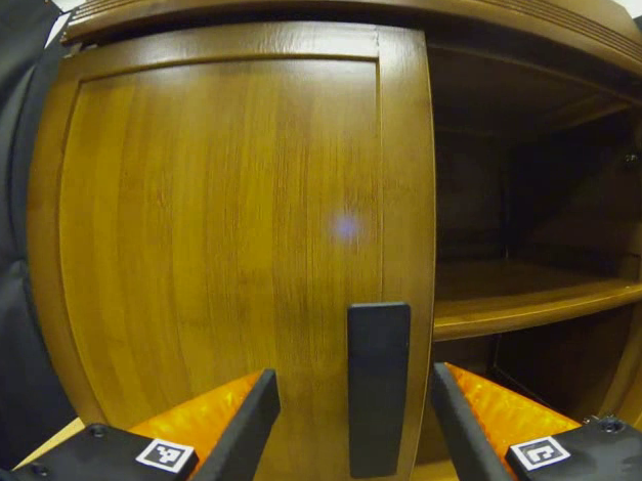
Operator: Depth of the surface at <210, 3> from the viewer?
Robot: 0.149 m
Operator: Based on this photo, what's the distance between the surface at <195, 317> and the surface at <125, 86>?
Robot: 0.175 m
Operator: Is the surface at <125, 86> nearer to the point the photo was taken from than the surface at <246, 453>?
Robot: No
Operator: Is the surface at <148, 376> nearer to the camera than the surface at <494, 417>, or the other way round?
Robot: The surface at <494, 417>
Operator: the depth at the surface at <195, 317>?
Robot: 0.187 m
